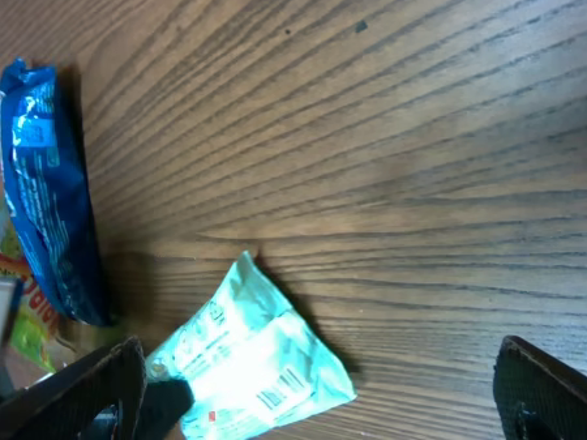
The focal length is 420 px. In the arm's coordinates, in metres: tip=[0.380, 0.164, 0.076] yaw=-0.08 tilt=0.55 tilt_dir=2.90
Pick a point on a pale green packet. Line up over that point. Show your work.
Pale green packet: at (266, 376)
Where the gripper would land: (432, 230)
Error right in the picture: about -0.070 m
Error up in the picture: about -0.089 m
Picture right, in the arm's axes = (cos(yaw), sin(yaw)) = (cos(-0.08), sin(-0.08)) = (0.997, -0.080)
Picture up, in the arm's axes = (-sin(yaw), cos(yaw)) = (0.080, 0.997)
Move = error right * picture right + error up * picture up = -0.070 * (0.997, -0.080) + (-0.089) * (0.080, 0.997) = (-0.077, -0.083) m
Target = tip + move = (0.380, 0.164) + (-0.077, -0.083) = (0.303, 0.081) m
Length of the move = sqrt((-0.077)^2 + (-0.083)^2) = 0.113 m
Lined up before moving (within 0.02 m)? 0.113 >= 0.02, so no
